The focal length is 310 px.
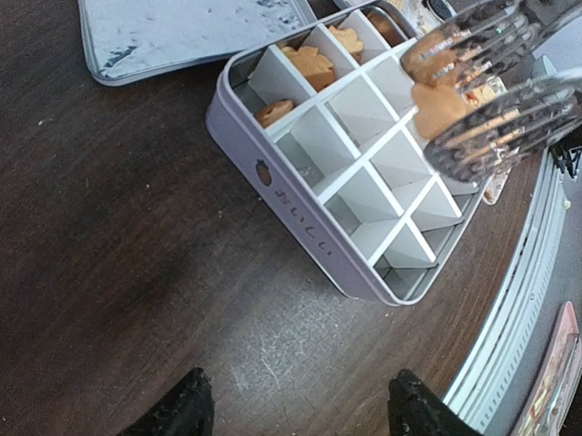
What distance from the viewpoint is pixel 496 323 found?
0.984 feet

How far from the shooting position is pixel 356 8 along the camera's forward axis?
19.9cm

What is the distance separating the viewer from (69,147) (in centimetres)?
15.8

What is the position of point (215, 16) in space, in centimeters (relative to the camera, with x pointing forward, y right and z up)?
(20.5, -6.0, 15.9)

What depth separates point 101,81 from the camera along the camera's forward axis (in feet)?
0.53

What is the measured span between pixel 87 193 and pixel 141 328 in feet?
0.29

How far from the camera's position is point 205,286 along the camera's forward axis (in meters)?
0.18

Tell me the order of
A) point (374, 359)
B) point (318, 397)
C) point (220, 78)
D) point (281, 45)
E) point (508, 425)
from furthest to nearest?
point (508, 425) > point (374, 359) > point (318, 397) > point (281, 45) > point (220, 78)

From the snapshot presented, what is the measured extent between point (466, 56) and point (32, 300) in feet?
1.03

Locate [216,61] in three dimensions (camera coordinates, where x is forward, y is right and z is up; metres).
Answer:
(0.204, -0.055, 0.115)

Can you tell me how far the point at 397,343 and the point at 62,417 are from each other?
0.26 metres

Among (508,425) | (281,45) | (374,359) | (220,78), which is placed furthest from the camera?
(508,425)

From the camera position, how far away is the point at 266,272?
200 mm

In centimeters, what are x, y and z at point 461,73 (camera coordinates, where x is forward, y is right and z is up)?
(17.1, 11.4, 9.8)

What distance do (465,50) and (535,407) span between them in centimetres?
51.6

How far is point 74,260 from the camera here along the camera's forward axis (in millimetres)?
153

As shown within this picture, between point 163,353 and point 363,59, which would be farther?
point 363,59

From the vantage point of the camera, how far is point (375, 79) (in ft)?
0.74

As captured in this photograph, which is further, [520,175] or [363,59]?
[520,175]

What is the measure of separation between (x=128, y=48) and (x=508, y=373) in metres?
0.53

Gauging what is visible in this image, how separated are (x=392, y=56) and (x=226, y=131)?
13.8cm

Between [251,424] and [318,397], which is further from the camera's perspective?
[318,397]

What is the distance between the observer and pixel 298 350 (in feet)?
0.66
